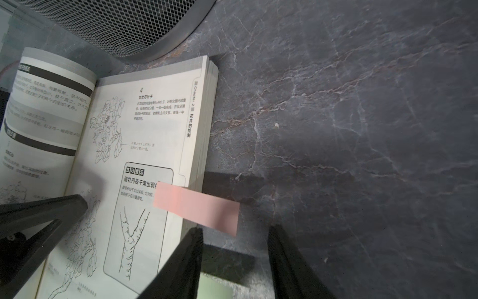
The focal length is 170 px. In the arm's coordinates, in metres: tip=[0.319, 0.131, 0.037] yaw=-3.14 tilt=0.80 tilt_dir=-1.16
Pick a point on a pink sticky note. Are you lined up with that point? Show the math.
Pink sticky note: at (197, 206)
Going straight down, the gripper lands at: (251, 230)
Gap right in the picture ~ -0.031 m
Gap up in the picture ~ 0.015 m
Picture right, in the arm's axes = (cos(yaw), sin(yaw)) = (cos(-3.14), sin(-3.14)) = (-1.000, -0.002)
Picture up, in the arm's axes = (-sin(yaw), cos(yaw)) = (0.002, -1.000)
Move = gap right * picture right + gap up * picture up = -0.031 * (-1.000, -0.002) + 0.015 * (0.002, -1.000) = (0.031, -0.015) m
Target = tip + move = (0.319, 0.131) + (0.031, -0.015) = (0.350, 0.116) m
Distance to move = sqrt(0.031**2 + (-0.015)**2) = 0.034 m
Lined up (within 0.02 m)? 0.034 >= 0.02, so no
